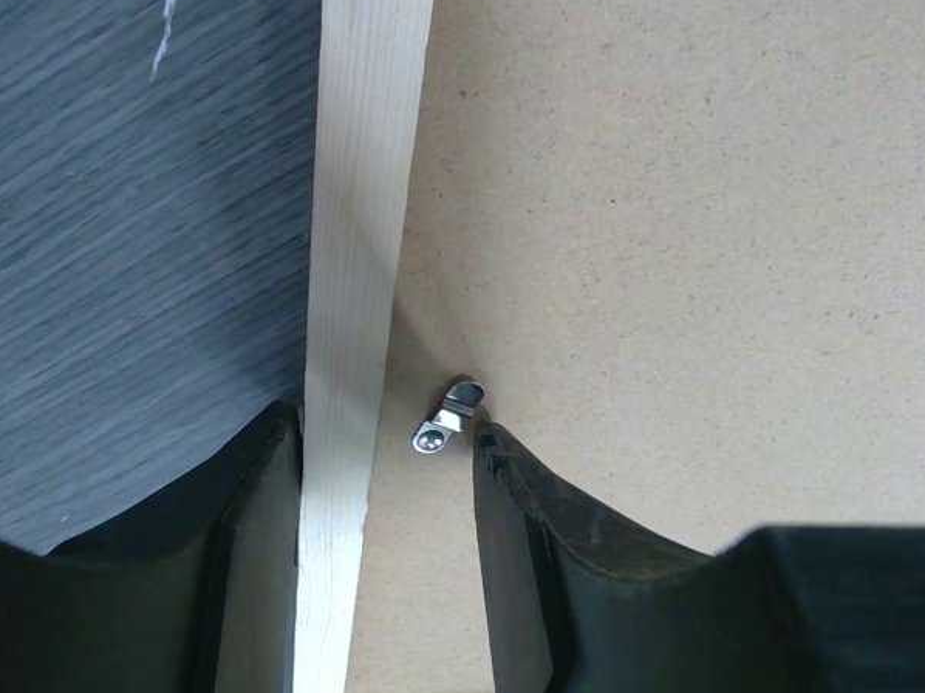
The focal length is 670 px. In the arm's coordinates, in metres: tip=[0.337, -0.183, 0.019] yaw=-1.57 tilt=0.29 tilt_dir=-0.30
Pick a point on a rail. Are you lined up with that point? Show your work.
Rail: at (364, 208)
Where the gripper would land: (390, 413)
Offset right in the image ≈ -0.004 m
Offset up in the image ≈ 0.052 m
Image right, in the arm's axes = (cos(yaw), sin(yaw)) = (cos(-1.57), sin(-1.57)) = (0.001, -1.000)
Image up, in the arm's axes = (-sin(yaw), cos(yaw)) = (1.000, 0.001)
Move = offset right × image right + offset up × image up = -0.004 × (0.001, -1.000) + 0.052 × (1.000, 0.001) = (0.052, 0.004) m
New position = tip + move = (0.337, -0.183) + (0.052, 0.004) = (0.389, -0.179) m
Distance to move = √(0.052² + 0.004²) = 0.052 m
Lined up (within 0.02 m)? 0.052 ≥ 0.02, so no
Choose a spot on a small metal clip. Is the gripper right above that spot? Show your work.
Small metal clip: at (447, 416)
Where the gripper would land: (390, 413)
Offset right in the image ≈ 0.013 m
Offset up in the image ≈ 0.000 m
Image right, in the arm's axes = (cos(yaw), sin(yaw)) = (cos(-1.57), sin(-1.57)) = (0.001, -1.000)
Image up, in the arm's axes = (-sin(yaw), cos(yaw)) = (1.000, 0.001)
Move = offset right × image right + offset up × image up = 0.013 × (0.001, -1.000) + 0.000 × (1.000, 0.001) = (0.000, -0.013) m
New position = tip + move = (0.337, -0.183) + (0.000, -0.013) = (0.337, -0.196) m
Distance to move = √(0.000² + (-0.013)²) = 0.013 m
Lined up (within 0.02 m)? 0.013 < 0.02, so yes
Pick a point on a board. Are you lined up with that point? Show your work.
Board: at (741, 208)
Where the gripper would land: (390, 413)
Offset right in the image ≈ 0.069 m
Offset up in the image ≈ 0.049 m
Image right, in the arm's axes = (cos(yaw), sin(yaw)) = (cos(-1.57), sin(-1.57)) = (0.001, -1.000)
Image up, in the arm's axes = (-sin(yaw), cos(yaw)) = (1.000, 0.001)
Move = offset right × image right + offset up × image up = 0.069 × (0.001, -1.000) + 0.049 × (1.000, 0.001) = (0.049, -0.069) m
New position = tip + move = (0.337, -0.183) + (0.049, -0.069) = (0.386, -0.252) m
Distance to move = √(0.049² + (-0.069)²) = 0.085 m
Lined up (within 0.02 m)? 0.085 ≥ 0.02, so no
